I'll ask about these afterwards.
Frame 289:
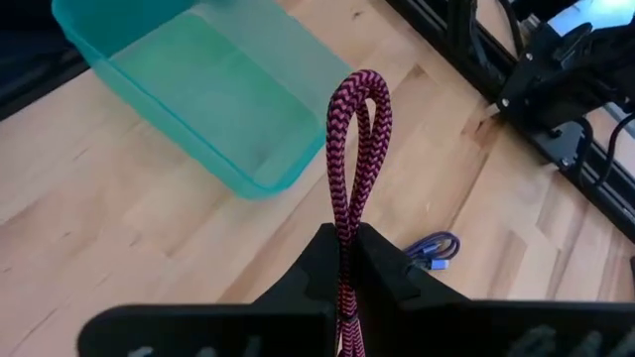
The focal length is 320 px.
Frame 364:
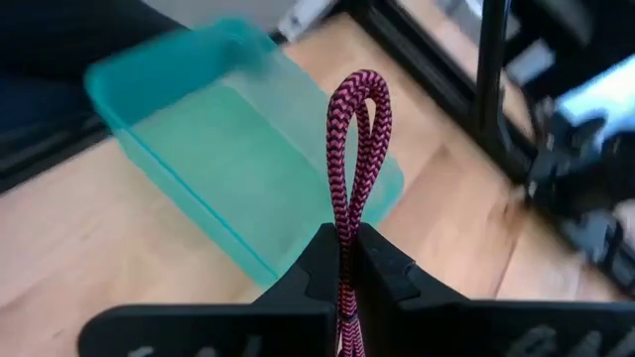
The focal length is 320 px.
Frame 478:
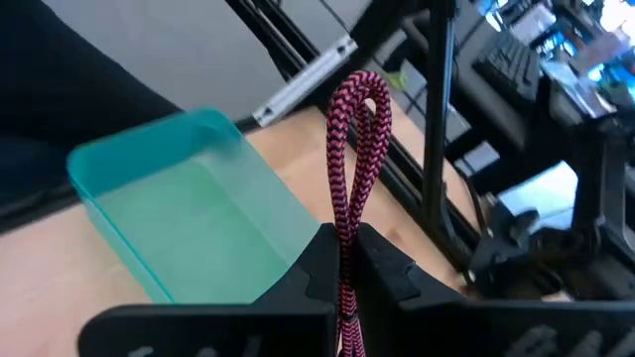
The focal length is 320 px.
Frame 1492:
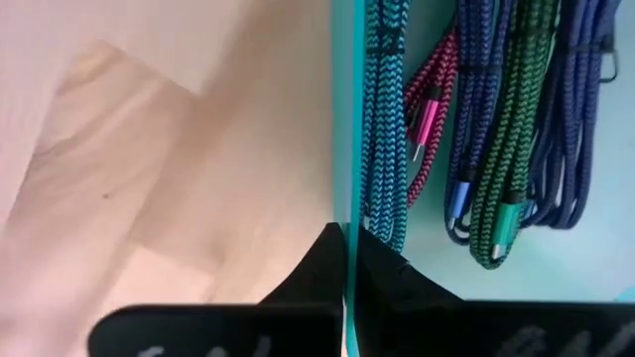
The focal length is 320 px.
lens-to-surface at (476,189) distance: 5.2 in
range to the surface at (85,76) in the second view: 9.5 in
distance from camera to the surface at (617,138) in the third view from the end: 13.1 in
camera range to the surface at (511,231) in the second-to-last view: 19.8 in
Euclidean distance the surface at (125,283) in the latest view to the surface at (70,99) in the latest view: 3.5 in
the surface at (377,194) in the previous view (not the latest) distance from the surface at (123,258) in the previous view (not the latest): 11.8 in
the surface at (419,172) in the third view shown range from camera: 18.6 in
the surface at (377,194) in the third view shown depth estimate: 17.0 in
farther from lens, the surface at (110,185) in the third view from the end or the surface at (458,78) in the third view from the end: the surface at (458,78) in the third view from the end
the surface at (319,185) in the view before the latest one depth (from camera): 15.3 in
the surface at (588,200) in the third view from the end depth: 14.0 in
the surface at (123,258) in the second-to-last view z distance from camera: 9.7 in
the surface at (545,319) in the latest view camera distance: 1.4 in
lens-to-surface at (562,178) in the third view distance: 24.8 in
